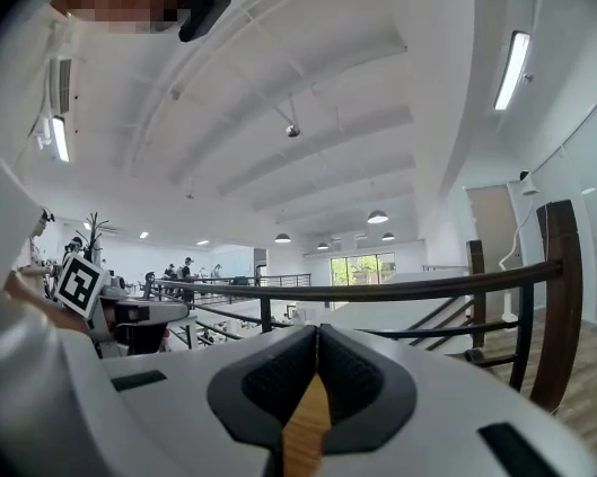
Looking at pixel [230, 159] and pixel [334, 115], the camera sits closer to pixel [334, 115].
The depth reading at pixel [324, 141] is 3.24 m.
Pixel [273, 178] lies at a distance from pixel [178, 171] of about 2.55 m.
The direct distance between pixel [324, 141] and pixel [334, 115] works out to 0.66 m.
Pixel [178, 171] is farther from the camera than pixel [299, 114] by 1.32 m.
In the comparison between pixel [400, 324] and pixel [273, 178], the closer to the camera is pixel [400, 324].
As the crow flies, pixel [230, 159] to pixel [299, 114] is 2.03 m.
